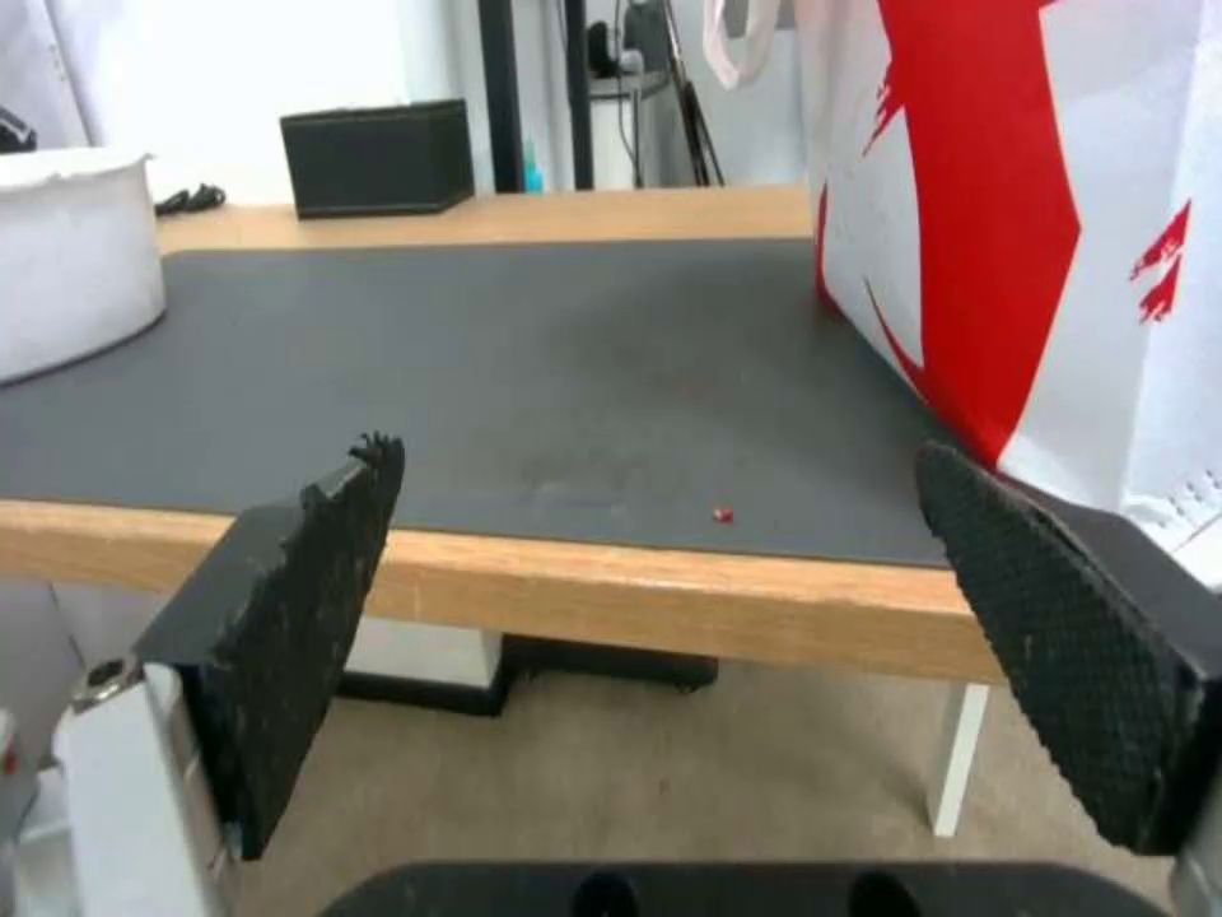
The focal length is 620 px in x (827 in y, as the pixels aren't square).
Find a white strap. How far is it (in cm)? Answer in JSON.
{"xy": [714, 40], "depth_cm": 27.5}
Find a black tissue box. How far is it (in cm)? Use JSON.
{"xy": [358, 161], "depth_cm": 77.4}
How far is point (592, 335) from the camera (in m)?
0.421
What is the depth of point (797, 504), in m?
0.266
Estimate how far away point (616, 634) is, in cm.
25.3
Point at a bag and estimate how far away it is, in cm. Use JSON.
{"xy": [1016, 167], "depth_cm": 19.6}
